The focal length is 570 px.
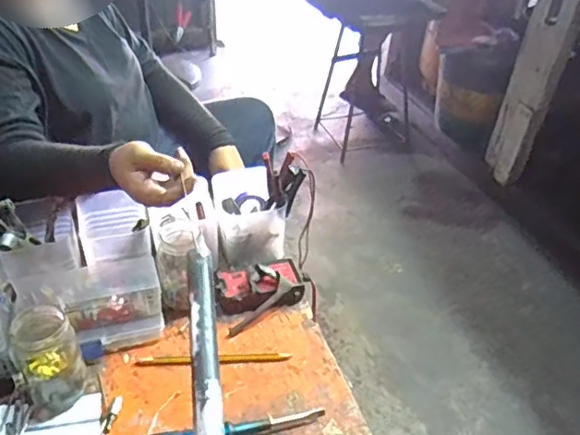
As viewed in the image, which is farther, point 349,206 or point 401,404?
point 349,206

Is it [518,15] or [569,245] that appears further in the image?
[518,15]

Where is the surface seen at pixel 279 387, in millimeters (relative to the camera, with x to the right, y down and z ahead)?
(-12, 189, 637)

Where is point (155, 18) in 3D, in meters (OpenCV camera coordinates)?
(-0.561, -0.832, 2.380)

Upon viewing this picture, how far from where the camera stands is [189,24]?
2.547 metres

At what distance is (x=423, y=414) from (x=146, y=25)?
1.861m

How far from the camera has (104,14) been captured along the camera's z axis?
107.5 centimetres

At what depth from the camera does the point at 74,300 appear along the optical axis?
26.22 inches

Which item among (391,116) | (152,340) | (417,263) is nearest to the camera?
(152,340)

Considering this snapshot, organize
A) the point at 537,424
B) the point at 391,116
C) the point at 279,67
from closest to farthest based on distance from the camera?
the point at 537,424, the point at 391,116, the point at 279,67

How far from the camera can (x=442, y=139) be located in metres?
2.046

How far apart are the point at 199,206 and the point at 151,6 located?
1.812m

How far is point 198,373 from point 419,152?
1.690 metres

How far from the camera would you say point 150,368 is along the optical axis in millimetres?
646

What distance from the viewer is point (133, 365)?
649 millimetres

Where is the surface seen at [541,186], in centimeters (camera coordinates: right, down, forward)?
(71.3, -8.9, 166.9)

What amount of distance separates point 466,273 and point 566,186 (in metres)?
0.387

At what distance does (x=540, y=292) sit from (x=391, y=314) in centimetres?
42.9

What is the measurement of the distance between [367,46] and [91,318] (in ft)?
5.581

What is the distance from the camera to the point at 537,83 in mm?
1574

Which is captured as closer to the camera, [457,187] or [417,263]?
[417,263]

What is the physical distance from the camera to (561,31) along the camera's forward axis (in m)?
1.472

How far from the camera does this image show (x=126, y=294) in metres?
0.672
